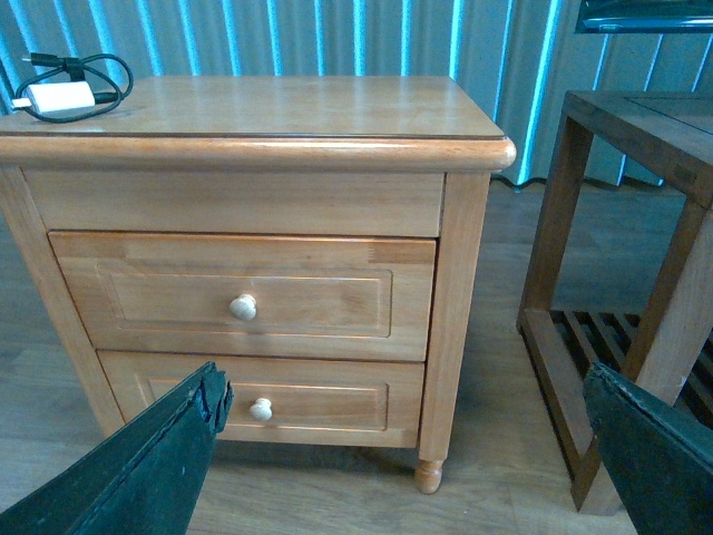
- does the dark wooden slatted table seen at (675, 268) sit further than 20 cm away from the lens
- Yes
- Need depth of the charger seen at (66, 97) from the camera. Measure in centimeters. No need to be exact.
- 39 cm
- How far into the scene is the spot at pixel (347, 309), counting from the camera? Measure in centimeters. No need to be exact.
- 45 cm
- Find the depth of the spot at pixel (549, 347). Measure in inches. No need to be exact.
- 31 in
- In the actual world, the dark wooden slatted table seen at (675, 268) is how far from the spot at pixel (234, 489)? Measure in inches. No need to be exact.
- 24 in
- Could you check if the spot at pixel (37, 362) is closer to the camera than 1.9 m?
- Yes
